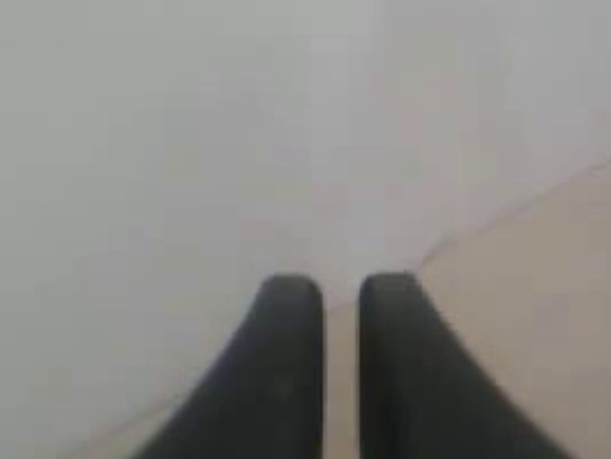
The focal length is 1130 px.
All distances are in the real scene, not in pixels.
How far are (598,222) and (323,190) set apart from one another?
0.19 meters

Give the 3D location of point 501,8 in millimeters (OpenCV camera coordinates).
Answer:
(116, -131, 660)

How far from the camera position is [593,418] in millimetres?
592

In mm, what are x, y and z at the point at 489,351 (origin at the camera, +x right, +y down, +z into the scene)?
(104, 68, 650)

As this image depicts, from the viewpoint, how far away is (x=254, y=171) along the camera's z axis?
24.92 inches

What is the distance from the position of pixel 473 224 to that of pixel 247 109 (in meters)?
0.19

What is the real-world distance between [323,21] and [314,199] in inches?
4.26

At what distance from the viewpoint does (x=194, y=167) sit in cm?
61.5

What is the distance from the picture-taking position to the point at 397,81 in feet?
2.13

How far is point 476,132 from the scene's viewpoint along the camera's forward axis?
694 millimetres

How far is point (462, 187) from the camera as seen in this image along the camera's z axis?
0.71m

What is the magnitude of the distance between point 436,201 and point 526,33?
0.386 ft

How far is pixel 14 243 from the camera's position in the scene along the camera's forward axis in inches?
23.11

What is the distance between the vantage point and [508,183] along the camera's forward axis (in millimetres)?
725

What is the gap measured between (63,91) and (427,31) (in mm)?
212

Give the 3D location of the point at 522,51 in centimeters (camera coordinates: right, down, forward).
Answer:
(13.2, -10.8, 68.2)

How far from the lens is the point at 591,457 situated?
57.1cm

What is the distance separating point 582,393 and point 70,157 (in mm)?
293
